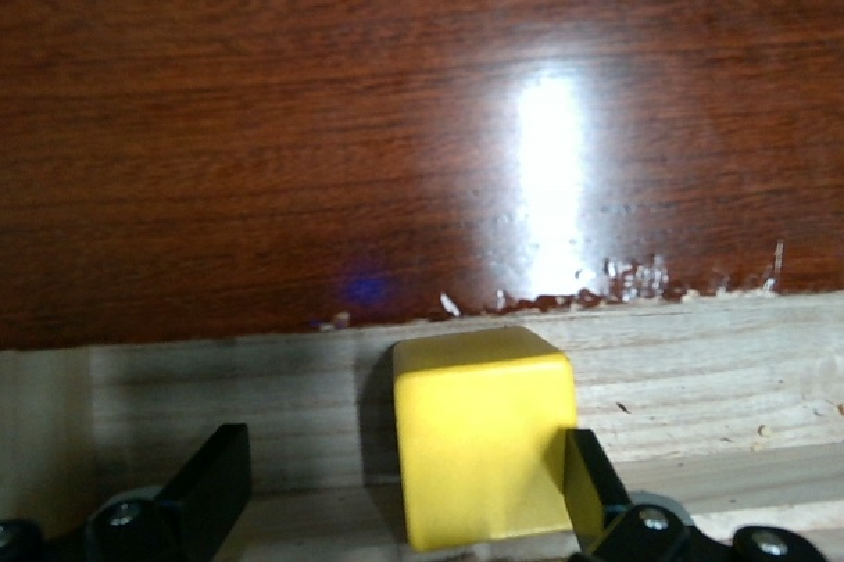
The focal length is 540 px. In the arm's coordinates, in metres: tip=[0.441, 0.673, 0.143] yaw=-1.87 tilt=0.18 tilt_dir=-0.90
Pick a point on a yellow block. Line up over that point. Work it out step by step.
Yellow block: pixel (486, 403)
Where the gripper would land: (412, 441)
Offset right in the image ~ 0.019 m
Offset up in the image ~ 0.016 m
Image right, in the arm's axes = (cos(yaw), sin(yaw)) = (cos(-1.87), sin(-1.87)) = (-0.295, -0.956)
Image up, in the arm's axes = (-sin(yaw), cos(yaw)) = (0.956, -0.295)
Move = offset right * image right + offset up * image up = 0.019 * (-0.295, -0.956) + 0.016 * (0.956, -0.295) = (0.010, -0.023) m
Goal = tip + move = (0.441, 0.673) + (0.010, -0.023) = (0.451, 0.650) m
Distance to move = sqrt(0.010**2 + (-0.023)**2) = 0.025 m
Lined up to begin with (within 0.02 m)? 0.025 >= 0.02, so no
